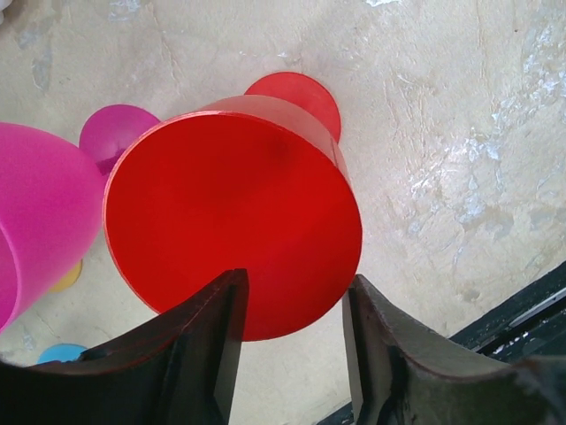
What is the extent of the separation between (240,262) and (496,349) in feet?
0.896

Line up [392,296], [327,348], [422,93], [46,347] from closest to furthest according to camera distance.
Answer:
[422,93]
[392,296]
[327,348]
[46,347]

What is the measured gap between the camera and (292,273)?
0.161 m

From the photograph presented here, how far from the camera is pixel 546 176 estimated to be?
0.866 ft

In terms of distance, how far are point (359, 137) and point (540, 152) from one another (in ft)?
0.433

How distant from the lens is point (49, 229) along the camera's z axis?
0.154 meters

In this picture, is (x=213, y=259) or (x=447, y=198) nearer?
(x=213, y=259)

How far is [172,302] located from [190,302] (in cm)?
3.5

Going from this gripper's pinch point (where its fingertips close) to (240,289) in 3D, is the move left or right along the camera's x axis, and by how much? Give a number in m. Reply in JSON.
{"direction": "left", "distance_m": 0.019}

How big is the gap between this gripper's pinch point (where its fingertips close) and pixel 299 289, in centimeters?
0.7

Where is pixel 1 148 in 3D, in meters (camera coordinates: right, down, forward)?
(-0.106, -0.024, 0.152)

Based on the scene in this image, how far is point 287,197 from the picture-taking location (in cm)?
17.8

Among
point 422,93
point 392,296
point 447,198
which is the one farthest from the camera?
point 392,296

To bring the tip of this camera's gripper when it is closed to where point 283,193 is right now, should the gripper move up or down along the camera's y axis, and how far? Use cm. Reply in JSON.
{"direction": "up", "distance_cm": 3.4}

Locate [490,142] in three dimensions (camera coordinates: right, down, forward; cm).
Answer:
(14.9, -5.0, 26.1)

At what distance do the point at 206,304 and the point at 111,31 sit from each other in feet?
0.787

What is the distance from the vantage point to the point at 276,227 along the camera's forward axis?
176 millimetres

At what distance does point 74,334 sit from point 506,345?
15.30 inches

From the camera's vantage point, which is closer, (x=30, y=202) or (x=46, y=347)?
(x=30, y=202)

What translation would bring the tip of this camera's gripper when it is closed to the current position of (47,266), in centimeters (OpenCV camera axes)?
(-9.6, -0.4, 0.7)

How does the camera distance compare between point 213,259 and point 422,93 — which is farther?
point 422,93

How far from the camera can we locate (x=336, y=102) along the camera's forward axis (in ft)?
0.868

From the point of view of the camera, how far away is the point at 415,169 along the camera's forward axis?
274mm

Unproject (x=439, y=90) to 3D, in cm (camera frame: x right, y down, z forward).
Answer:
(10.8, -8.4, 25.3)

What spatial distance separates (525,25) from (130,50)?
265 mm

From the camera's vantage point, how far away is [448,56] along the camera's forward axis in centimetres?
24.5

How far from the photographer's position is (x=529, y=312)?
0.304m
